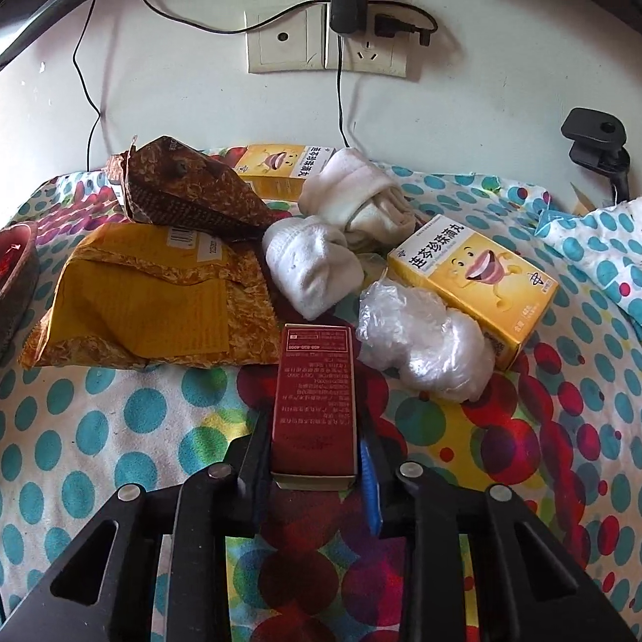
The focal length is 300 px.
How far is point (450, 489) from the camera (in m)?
0.07
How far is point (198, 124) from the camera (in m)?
0.29
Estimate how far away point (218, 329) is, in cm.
14.1
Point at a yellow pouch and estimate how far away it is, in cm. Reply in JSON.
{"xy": [152, 306], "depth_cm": 13.8}
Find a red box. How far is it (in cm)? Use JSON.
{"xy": [315, 395], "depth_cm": 10.5}
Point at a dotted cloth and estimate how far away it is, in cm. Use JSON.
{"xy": [117, 420], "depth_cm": 12.6}
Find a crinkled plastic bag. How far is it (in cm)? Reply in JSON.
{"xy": [423, 346], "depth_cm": 12.1}
